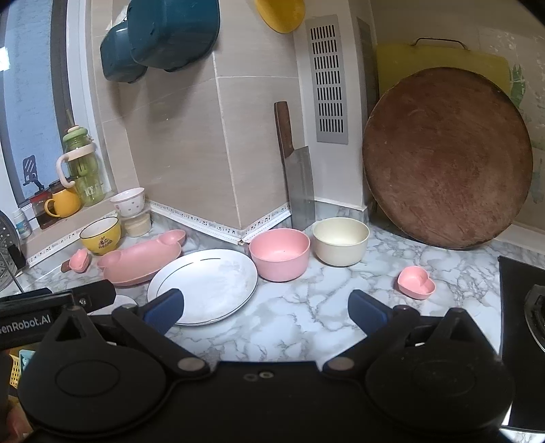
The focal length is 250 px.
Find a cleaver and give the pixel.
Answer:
(296,181)

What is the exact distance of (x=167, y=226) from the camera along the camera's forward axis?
682 millimetres

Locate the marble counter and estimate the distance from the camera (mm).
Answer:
(307, 317), 373 mm

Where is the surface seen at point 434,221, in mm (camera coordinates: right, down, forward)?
(353, -22, 454)

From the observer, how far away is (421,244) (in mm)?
494

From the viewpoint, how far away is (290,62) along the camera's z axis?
470mm

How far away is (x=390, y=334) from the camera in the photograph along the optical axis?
2.75 inches

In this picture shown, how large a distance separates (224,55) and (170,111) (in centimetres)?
18.6

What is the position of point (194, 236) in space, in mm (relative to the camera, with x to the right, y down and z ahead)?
(-175, 12, 596)

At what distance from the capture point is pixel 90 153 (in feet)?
2.017

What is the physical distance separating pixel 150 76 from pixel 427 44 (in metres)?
0.632

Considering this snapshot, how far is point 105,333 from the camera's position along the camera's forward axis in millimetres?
73

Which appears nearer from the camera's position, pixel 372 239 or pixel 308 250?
pixel 308 250

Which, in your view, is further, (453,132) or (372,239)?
(372,239)

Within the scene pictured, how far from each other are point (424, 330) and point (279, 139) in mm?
482

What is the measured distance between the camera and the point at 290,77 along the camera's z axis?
1.581 feet

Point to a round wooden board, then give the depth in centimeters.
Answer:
[446,157], 37.8 centimeters

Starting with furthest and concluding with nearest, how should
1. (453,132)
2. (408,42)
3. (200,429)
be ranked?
(408,42) → (453,132) → (200,429)

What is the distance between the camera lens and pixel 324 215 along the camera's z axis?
62.8 centimetres

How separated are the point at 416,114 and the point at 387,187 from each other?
0.555 ft
